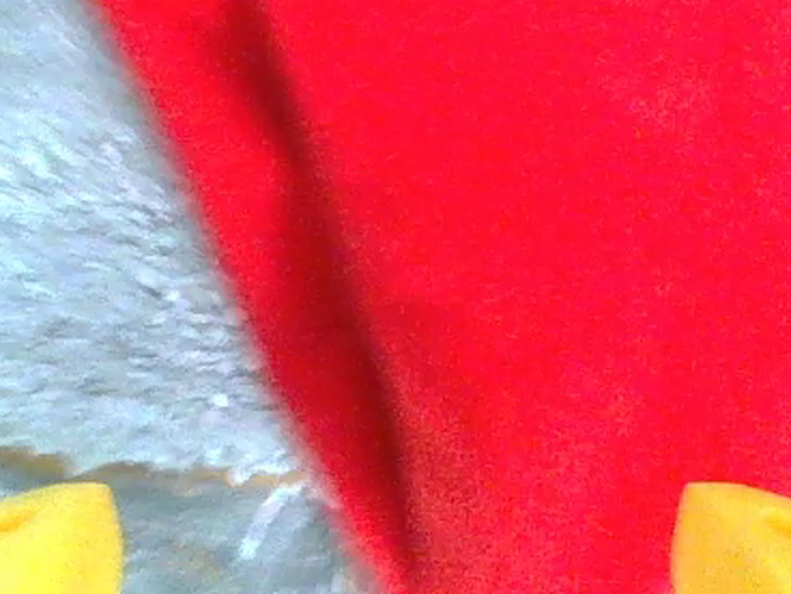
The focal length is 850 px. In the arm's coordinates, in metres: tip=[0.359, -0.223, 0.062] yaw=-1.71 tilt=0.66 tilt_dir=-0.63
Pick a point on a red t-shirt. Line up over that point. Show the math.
Red t-shirt: at (590, 128)
Where the gripper would land: (301, 467)
Offset right in the picture ≈ 0.049 m
Offset up in the picture ≈ 0.056 m
Picture right, in the arm's axes = (cos(yaw), sin(yaw)) = (cos(-1.71), sin(-1.71)) = (-0.139, -0.990)
Picture up, in the arm's axes = (-sin(yaw), cos(yaw)) = (0.990, -0.139)
Move = offset right * picture right + offset up * picture up = 0.049 * (-0.139, -0.990) + 0.056 * (0.990, -0.139) = (0.049, -0.056) m
Target = tip + move = (0.359, -0.223) + (0.049, -0.056) = (0.408, -0.279) m
Length of the move = sqrt(0.049^2 + (-0.056)^2) = 0.074 m
Lined up already (within 0.02 m)? 0.074 >= 0.02, so no
